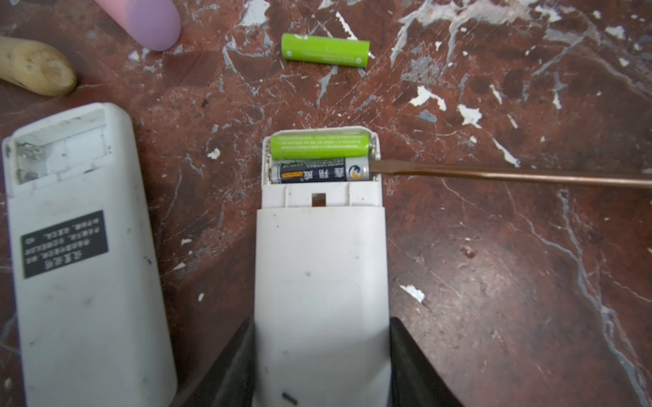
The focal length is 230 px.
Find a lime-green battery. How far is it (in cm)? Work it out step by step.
Location: (311, 48)
Edge pixels: (281, 45), (368, 54)
Size in the image = √((368 - 281)² + (54 - 45)²) = 87 px
True size ≈ 4.3 cm
Depth = focal length · true size / size in the image = 230 · 4.3 / 87 = 11.4 cm
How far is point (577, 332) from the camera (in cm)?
9.5
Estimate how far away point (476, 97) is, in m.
0.11
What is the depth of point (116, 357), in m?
0.09
